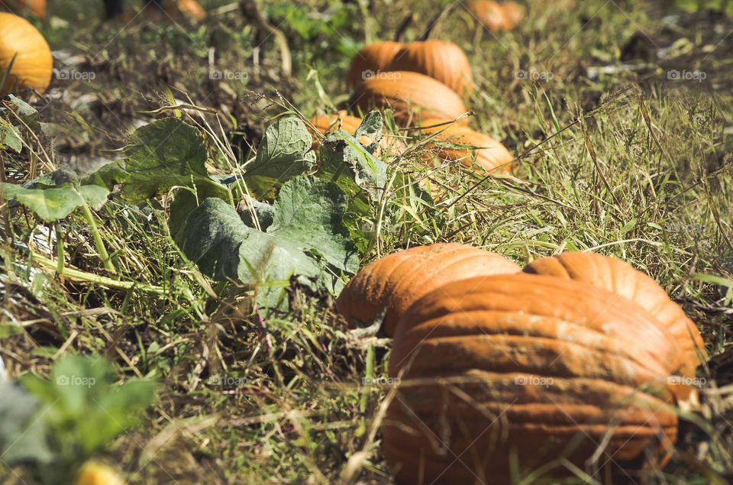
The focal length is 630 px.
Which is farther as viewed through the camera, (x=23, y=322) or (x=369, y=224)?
(x=369, y=224)

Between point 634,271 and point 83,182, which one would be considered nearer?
point 634,271

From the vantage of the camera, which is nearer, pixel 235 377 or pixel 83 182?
pixel 235 377

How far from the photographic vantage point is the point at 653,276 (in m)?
2.35

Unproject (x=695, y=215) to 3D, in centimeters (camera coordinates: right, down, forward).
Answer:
(148, -12, 282)

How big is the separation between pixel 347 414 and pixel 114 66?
3489 millimetres

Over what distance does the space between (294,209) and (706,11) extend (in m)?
7.17

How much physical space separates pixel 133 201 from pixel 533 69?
3.29 m

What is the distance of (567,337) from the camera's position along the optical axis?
1.42 m

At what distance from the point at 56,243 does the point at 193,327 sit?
0.66 m

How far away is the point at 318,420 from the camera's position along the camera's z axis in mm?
1800

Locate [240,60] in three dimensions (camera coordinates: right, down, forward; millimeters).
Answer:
(-929, -1336, 4594)

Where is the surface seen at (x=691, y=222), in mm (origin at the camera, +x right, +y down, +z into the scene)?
(1339, -82, 2576)

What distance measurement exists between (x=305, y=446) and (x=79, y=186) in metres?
1.16

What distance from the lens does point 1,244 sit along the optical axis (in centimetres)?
205

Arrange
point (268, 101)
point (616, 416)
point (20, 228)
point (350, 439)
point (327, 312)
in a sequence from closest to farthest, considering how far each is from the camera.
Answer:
point (616, 416), point (350, 439), point (327, 312), point (20, 228), point (268, 101)

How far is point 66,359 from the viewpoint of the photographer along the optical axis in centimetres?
117

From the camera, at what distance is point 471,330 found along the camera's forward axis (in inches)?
58.5

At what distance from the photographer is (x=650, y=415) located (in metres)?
1.36

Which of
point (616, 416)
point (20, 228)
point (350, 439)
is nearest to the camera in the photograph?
point (616, 416)

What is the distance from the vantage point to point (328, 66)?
18.1ft

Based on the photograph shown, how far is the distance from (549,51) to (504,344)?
4855 millimetres

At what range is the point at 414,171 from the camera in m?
2.63
